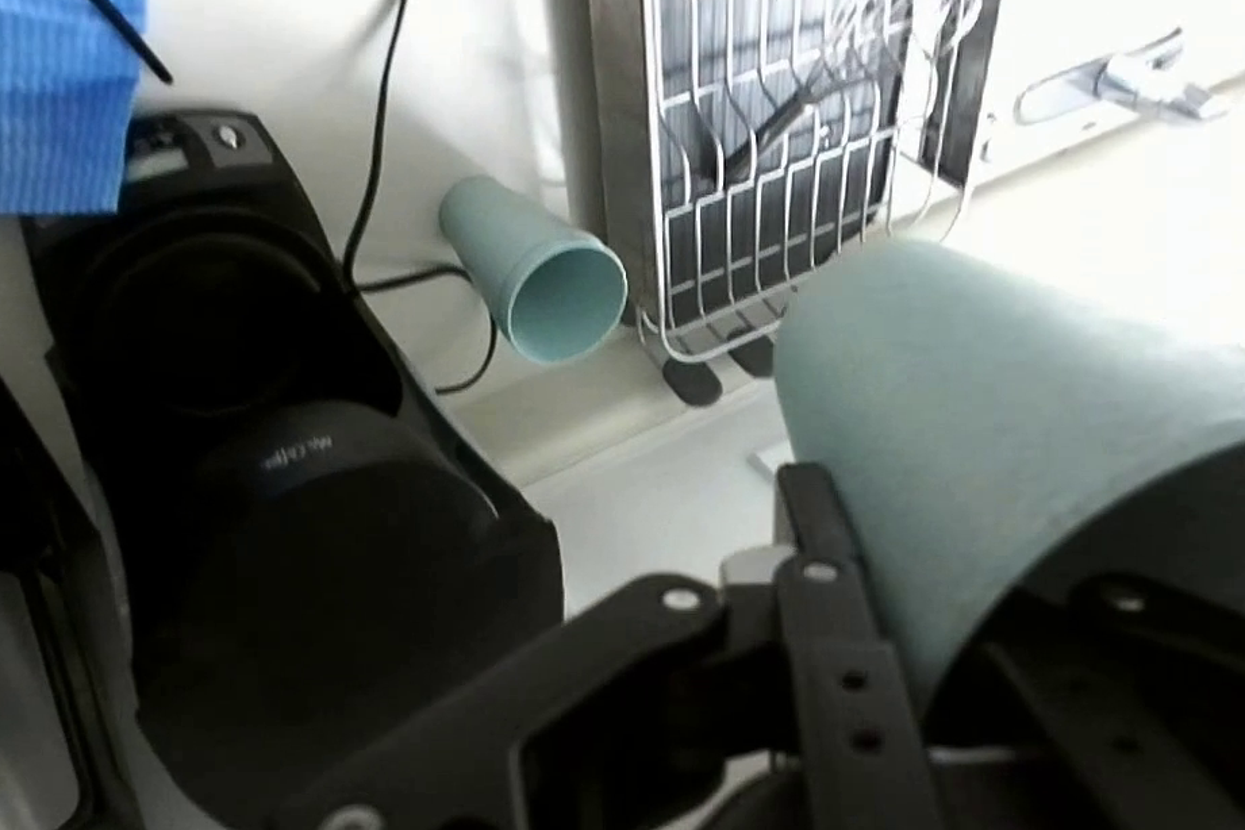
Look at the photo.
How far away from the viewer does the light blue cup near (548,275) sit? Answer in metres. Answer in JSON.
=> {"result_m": 0.681}
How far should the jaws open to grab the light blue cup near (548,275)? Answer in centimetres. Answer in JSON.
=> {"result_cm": 8.0}
